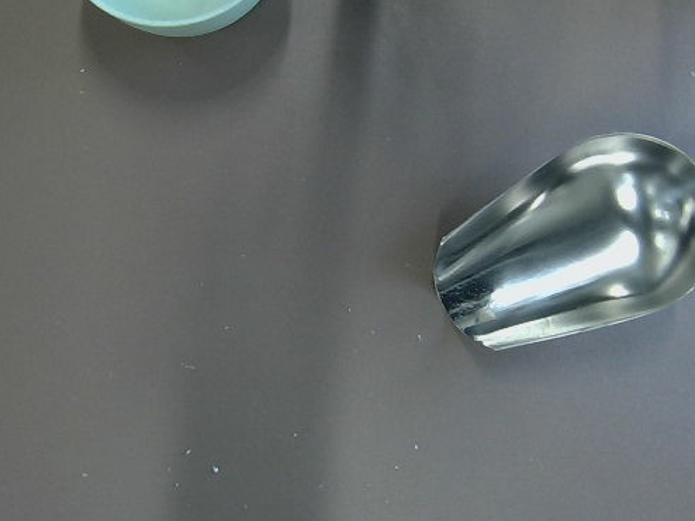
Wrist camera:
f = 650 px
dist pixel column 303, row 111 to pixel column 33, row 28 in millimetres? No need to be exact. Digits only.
187
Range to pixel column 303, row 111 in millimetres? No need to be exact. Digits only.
402
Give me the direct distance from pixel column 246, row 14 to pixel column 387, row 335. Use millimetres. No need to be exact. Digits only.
220
